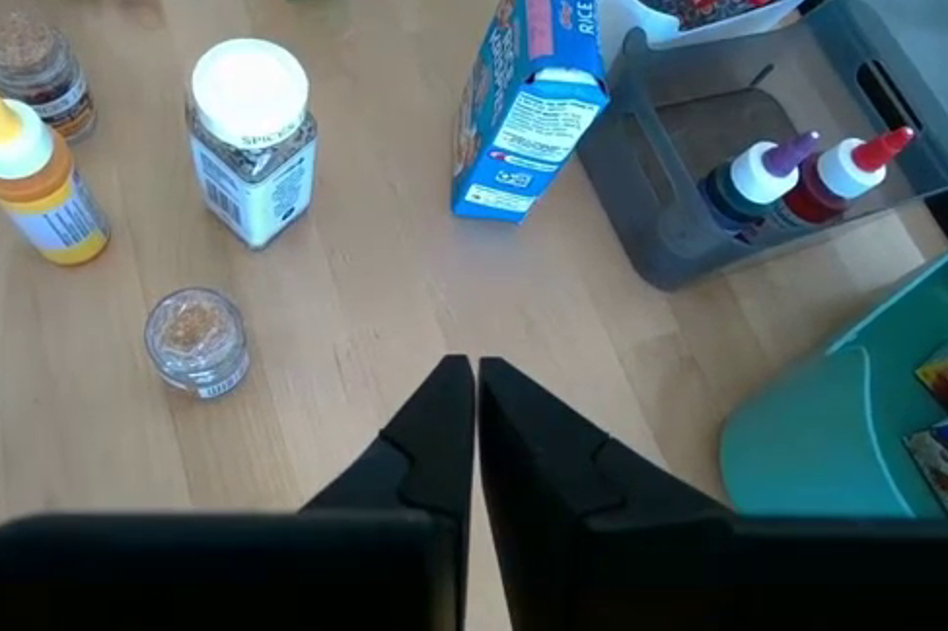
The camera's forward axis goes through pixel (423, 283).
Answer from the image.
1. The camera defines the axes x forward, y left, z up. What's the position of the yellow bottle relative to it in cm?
(23.4, 14.8, 4.5)
